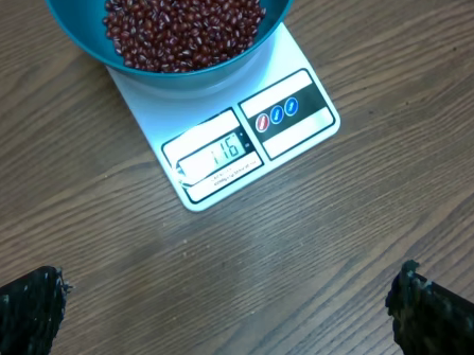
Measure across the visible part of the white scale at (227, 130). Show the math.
True span ≈ 15.1 cm
Edge pixels: (150, 143), (304, 57)
Apparent span = √((304 - 150)² + (143 - 57)²) = 176 px
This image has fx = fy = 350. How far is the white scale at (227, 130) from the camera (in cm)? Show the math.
Distance = focal length · true span / apparent span = 350 · 15.1 / 176 = 30.0 cm
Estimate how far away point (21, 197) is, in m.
0.291
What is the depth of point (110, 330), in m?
0.275
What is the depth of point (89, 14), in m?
0.261
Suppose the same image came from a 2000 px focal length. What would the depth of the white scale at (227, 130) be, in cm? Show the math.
Distance = focal length · true span / apparent span = 2000 · 15.1 / 176 = 171.6 cm
